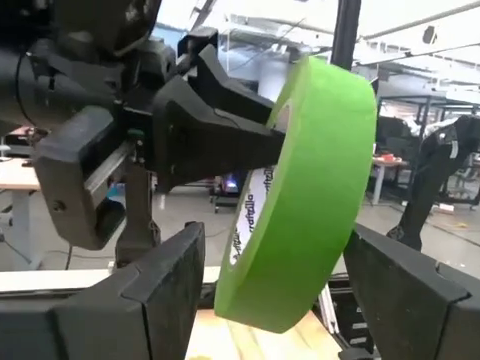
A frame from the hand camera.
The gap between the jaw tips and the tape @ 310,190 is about 26 mm.
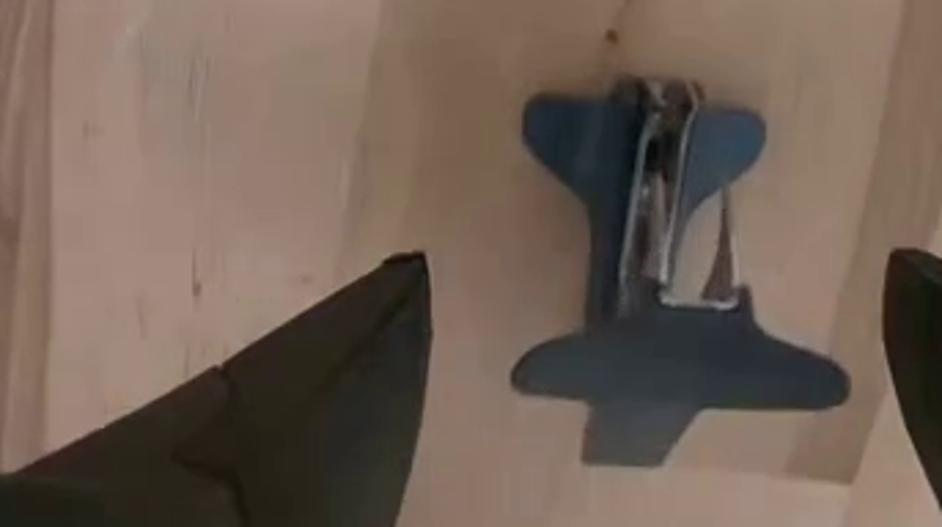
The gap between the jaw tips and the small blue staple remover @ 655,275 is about 26 mm.
